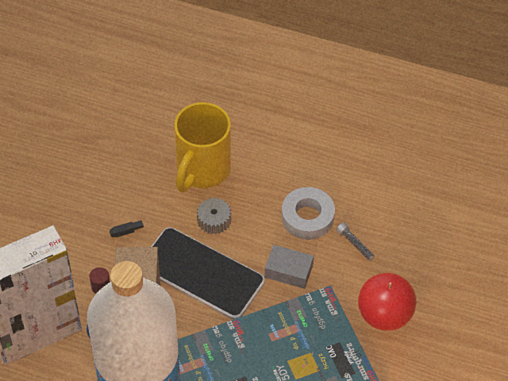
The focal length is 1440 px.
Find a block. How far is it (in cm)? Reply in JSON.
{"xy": [289, 267], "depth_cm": 171.0}
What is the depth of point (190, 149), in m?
1.74
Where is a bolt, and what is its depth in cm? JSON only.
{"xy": [354, 240], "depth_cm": 174.6}
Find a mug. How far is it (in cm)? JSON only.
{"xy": [202, 159], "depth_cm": 174.9}
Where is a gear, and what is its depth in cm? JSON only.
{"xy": [213, 216], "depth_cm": 175.4}
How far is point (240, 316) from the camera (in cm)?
169.1
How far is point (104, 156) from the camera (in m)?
1.83
